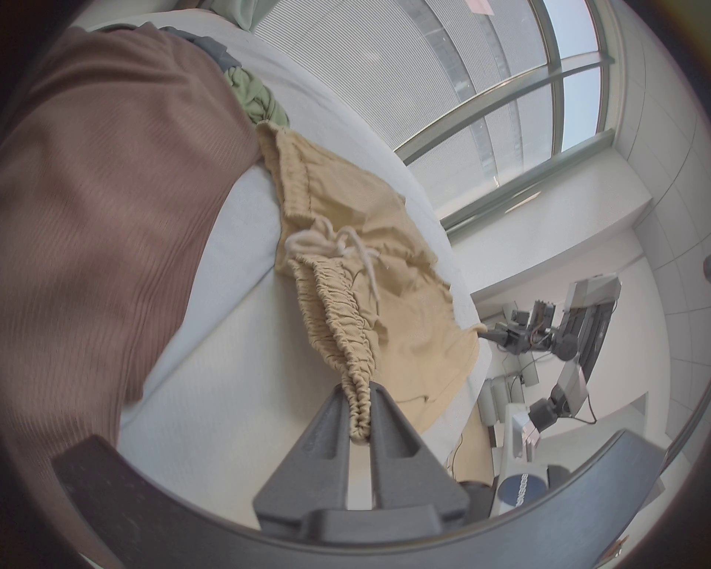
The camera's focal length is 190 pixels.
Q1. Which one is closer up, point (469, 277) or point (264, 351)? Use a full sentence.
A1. Comparing point (469, 277) and point (264, 351), the smaller distance from the camera belongs to point (264, 351).

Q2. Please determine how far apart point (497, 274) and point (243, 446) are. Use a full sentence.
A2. The distance of point (497, 274) from point (243, 446) is about 232.0cm.

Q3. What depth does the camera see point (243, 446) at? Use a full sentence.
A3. Point (243, 446) lies at roughly 7.6cm from the camera.

